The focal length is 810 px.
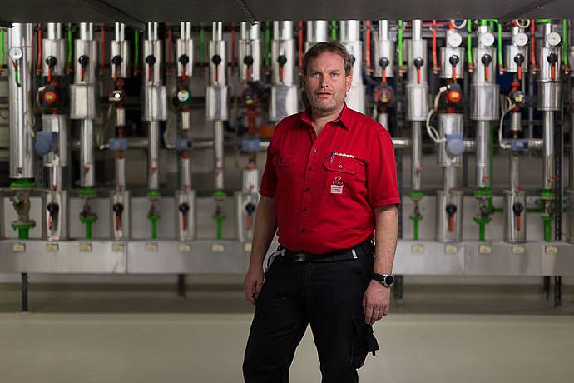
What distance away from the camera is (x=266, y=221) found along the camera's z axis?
2719mm

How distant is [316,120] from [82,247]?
2.81m

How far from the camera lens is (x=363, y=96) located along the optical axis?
16.0 feet

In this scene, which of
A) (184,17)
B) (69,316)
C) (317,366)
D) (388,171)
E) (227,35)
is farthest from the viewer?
(227,35)

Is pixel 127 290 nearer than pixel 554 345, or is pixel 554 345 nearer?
pixel 554 345

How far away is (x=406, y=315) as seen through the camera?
496cm

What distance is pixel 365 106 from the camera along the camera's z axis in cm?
520

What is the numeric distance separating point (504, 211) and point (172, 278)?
2.42m

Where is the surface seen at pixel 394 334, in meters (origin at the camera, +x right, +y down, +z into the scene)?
(0.60, 0.80, 4.52)

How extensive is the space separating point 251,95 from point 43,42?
1331 mm

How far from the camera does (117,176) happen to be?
5.19 m

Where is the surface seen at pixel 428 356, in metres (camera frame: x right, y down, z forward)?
(0.71, 0.83, 4.06)

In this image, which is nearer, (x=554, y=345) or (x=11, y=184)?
(x=554, y=345)

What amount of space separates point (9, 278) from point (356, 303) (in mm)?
4068

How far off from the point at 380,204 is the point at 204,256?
2632 mm

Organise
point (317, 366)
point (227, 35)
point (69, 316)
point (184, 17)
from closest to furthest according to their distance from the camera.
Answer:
point (184, 17)
point (317, 366)
point (69, 316)
point (227, 35)

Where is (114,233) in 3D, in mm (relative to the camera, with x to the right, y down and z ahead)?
(-1092, 266, 5098)

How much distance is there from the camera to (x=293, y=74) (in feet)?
16.2

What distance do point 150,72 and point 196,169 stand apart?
2000 millimetres

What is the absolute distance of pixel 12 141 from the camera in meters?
5.05

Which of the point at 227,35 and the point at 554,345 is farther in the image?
the point at 227,35

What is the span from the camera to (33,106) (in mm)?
5047

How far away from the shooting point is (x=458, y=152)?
193 inches
